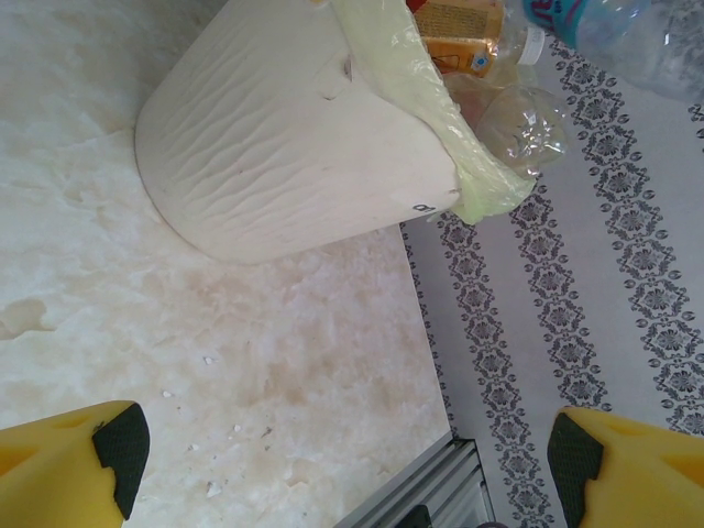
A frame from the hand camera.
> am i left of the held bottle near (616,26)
yep
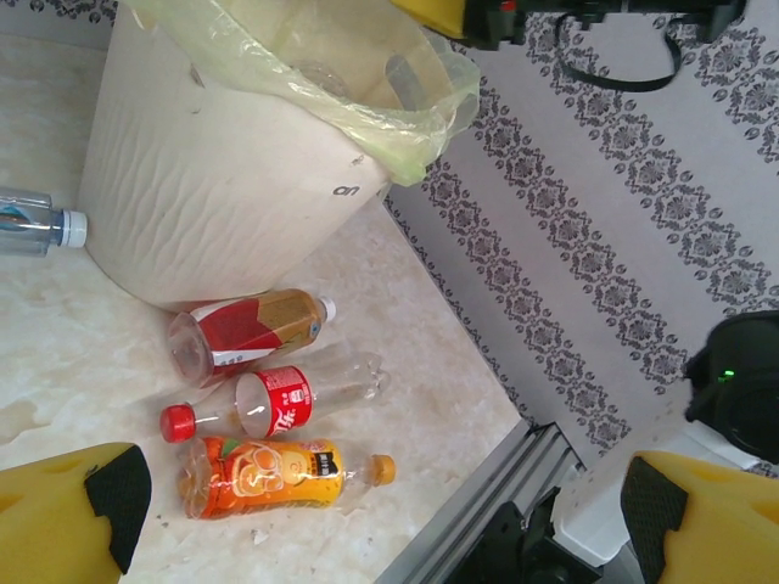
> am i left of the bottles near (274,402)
nope
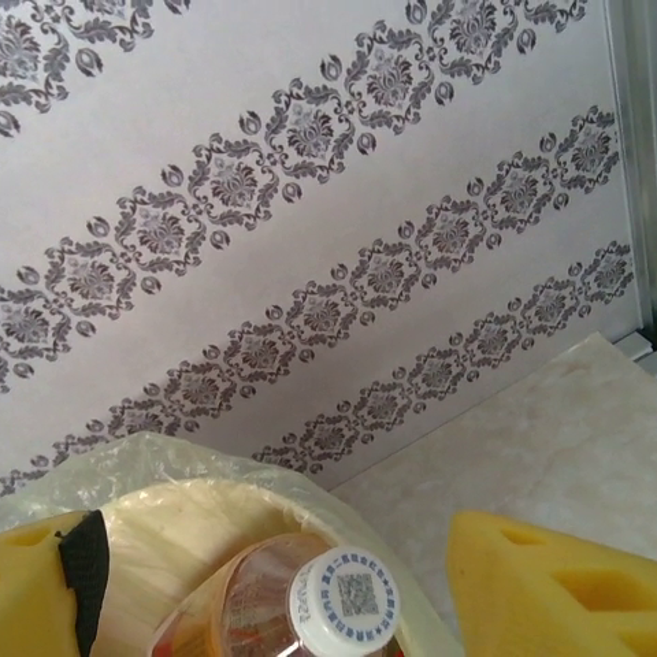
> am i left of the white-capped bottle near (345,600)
yep
